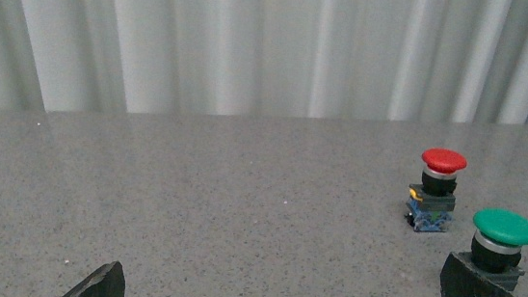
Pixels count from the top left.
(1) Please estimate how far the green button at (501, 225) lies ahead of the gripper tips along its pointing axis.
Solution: 13.6 centimeters
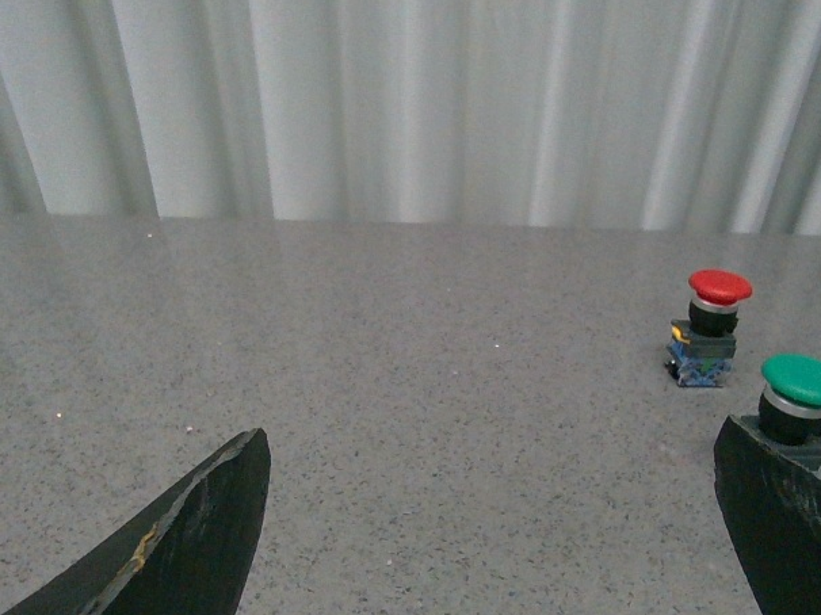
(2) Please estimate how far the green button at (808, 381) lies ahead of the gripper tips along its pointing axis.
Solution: 13.3 centimeters
